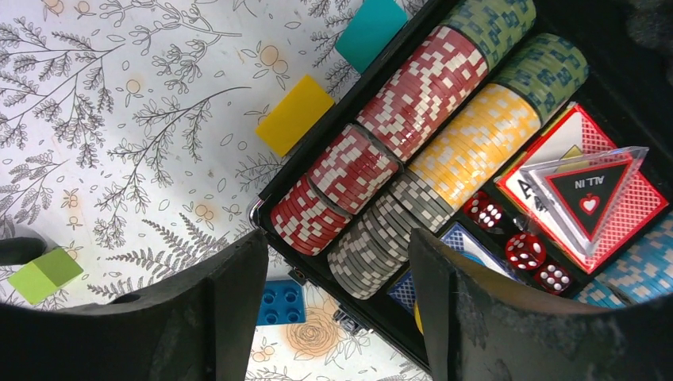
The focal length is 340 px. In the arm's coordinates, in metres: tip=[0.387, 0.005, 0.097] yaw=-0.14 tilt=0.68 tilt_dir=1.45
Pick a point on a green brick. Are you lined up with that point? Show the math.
Green brick: at (43, 277)
Where the gripper would land if lowered straight down: (340, 210)
Offset right in the image ≈ -0.202 m
Offset up in the image ≈ -0.052 m
Image right, in the arm's axes = (cos(yaw), sin(yaw)) = (cos(-0.14), sin(-0.14)) = (0.990, -0.140)
Image up, in the arm's axes = (-sin(yaw), cos(yaw)) = (0.140, 0.990)
Move = offset right × image right + offset up × image up = -0.202 × (0.990, -0.140) + (-0.052) × (0.140, 0.990) = (-0.207, -0.023) m
Target = tip + move = (0.387, 0.005) + (-0.207, -0.023) = (0.180, -0.018) m
Length of the move = √((-0.207)² + (-0.023)²) = 0.208 m
Lined up (within 0.02 m)? 0.208 ≥ 0.02, so no
